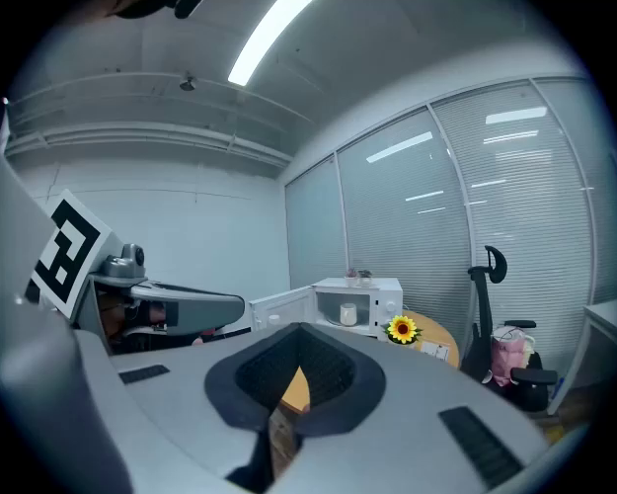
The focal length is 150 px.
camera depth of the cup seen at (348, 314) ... 26.8 in
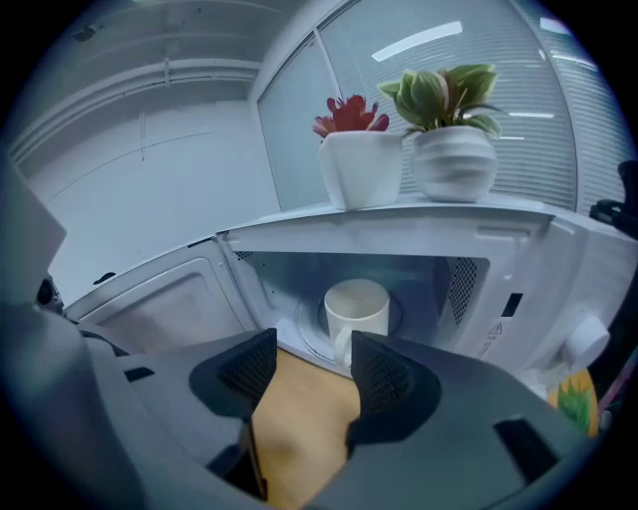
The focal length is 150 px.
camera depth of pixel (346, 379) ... 8.1 in
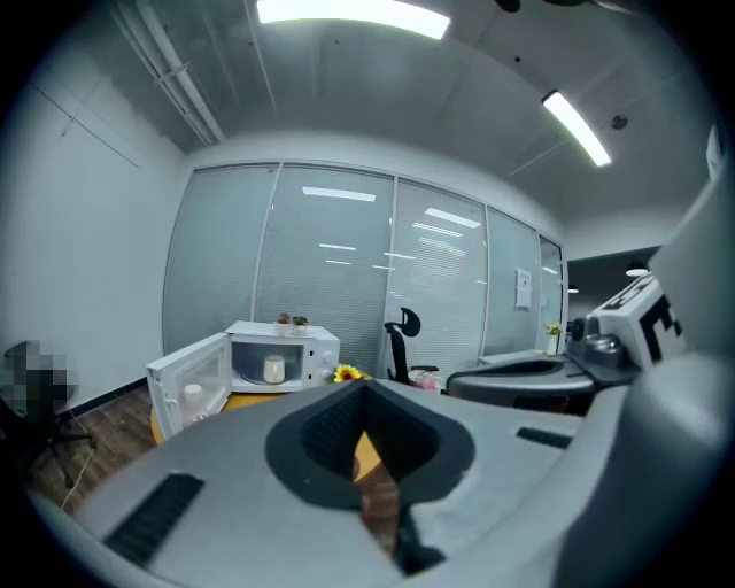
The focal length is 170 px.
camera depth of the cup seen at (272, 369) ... 23.5 in
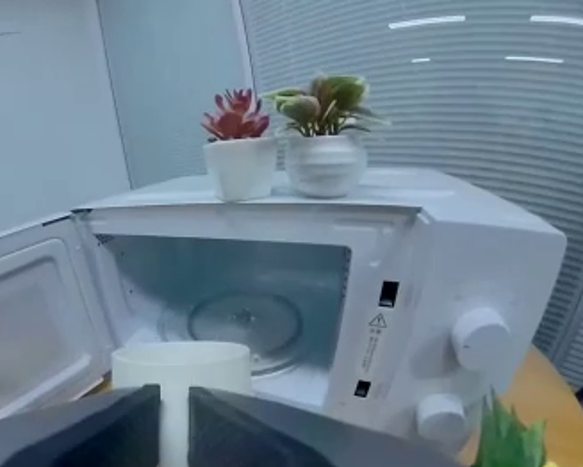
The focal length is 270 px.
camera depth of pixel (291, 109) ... 7.5 in
